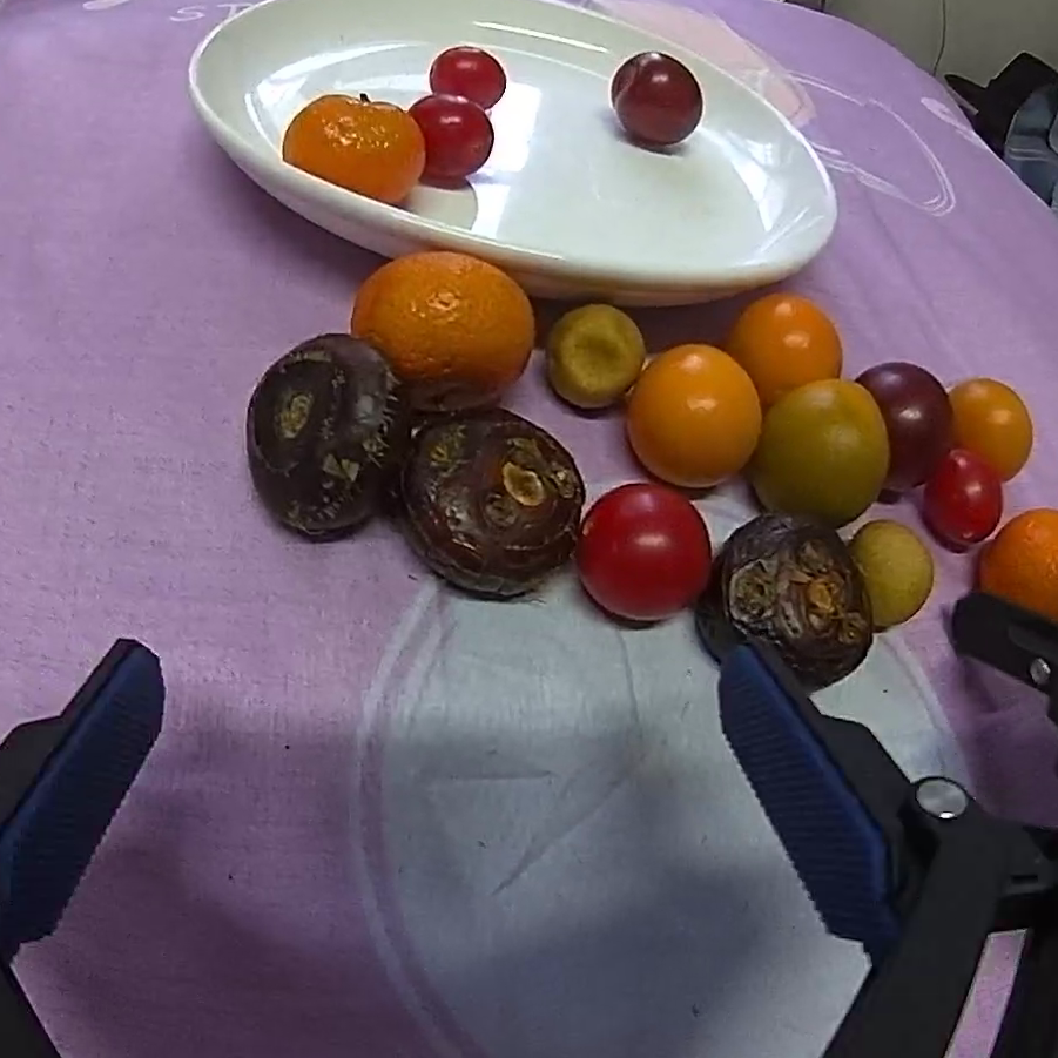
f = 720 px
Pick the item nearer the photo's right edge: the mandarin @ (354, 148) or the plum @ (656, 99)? the plum
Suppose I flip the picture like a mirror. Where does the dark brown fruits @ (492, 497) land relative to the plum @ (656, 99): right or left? right
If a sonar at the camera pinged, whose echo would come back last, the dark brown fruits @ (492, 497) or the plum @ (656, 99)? the plum
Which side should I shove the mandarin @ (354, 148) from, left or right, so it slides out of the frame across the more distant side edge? left
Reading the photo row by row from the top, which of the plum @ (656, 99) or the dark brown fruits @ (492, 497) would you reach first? the plum
